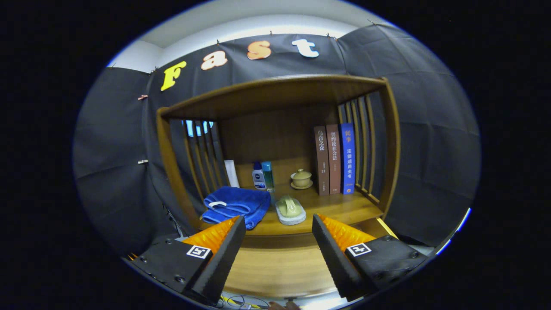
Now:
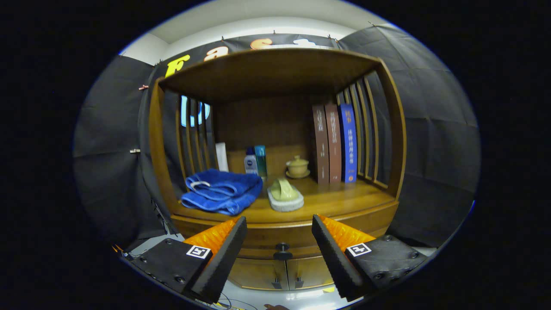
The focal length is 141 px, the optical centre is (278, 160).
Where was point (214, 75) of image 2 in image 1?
[216, 104]
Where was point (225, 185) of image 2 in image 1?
[240, 205]
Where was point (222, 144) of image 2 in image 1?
[230, 161]
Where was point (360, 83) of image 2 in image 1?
[362, 100]
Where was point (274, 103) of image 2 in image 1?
[277, 117]
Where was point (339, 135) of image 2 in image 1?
[339, 153]
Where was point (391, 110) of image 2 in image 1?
[389, 137]
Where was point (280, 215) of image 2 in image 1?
[286, 228]
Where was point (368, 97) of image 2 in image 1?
[368, 114]
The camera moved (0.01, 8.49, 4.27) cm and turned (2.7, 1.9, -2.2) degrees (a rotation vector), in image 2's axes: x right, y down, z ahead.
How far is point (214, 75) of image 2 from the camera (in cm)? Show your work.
In image 1: (216, 104)
Lens distortion: too large to triangulate
Depth ≈ 25.5 cm
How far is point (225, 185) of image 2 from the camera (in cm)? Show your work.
In image 1: (240, 205)
Lens distortion: too large to triangulate
Depth ≈ 30.1 cm
